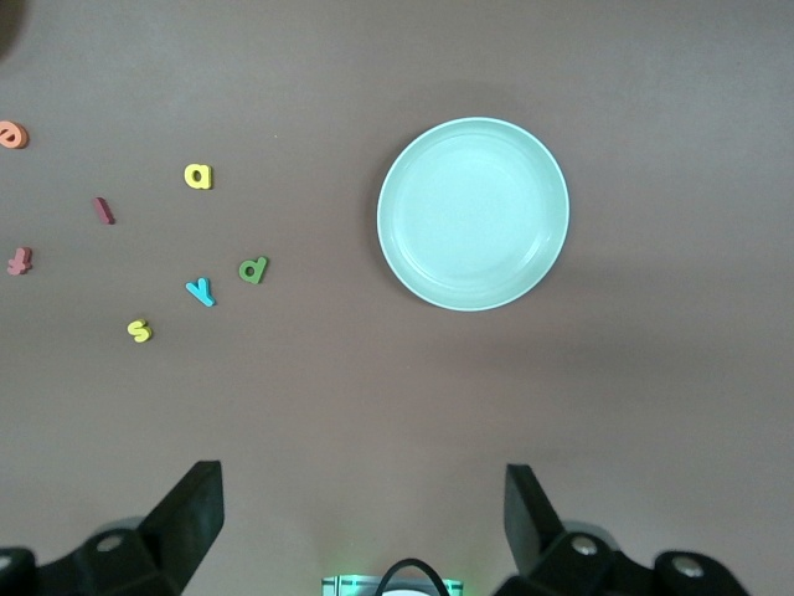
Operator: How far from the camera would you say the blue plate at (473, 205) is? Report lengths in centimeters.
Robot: 51 centimeters.
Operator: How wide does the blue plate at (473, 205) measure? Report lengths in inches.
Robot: 8 inches.
